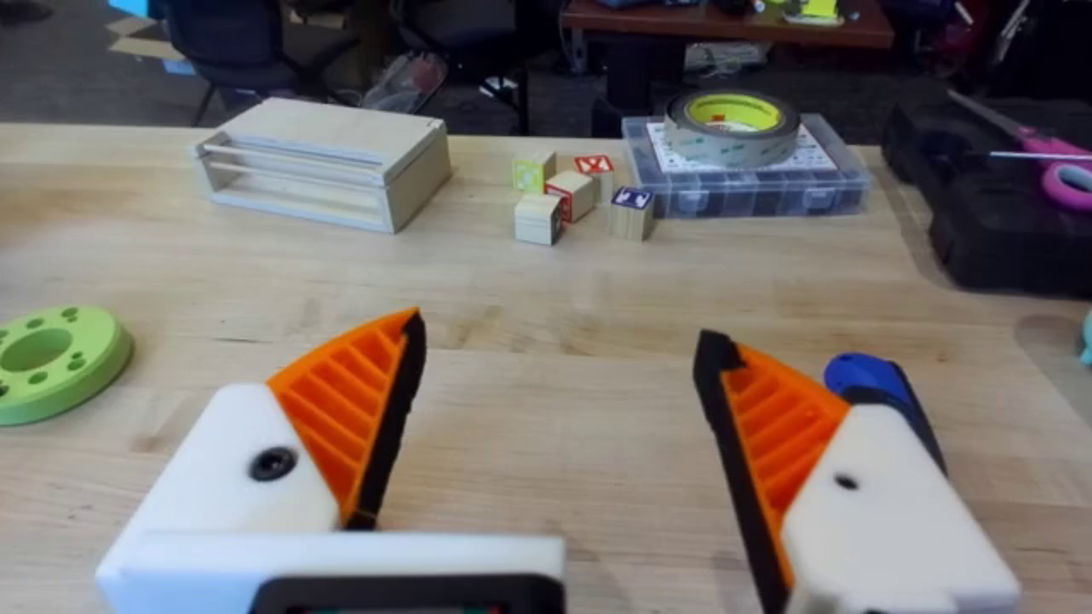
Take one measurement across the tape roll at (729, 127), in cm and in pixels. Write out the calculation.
Real size ≈ 10.7 cm
Opposite edges: (666, 128), (797, 128)
Apparent size = 797 - 666 = 131 px
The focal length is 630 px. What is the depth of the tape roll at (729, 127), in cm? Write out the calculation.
Depth = focal length × real size / apparent size = 630 × 10.7 / 131 = 51.5 cm
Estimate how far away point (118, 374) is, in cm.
39.1
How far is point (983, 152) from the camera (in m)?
0.474
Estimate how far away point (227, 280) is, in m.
0.463
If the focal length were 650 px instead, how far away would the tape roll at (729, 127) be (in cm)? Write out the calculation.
Depth = focal length × real size / apparent size = 650 × 10.7 / 131 = 53.1 cm
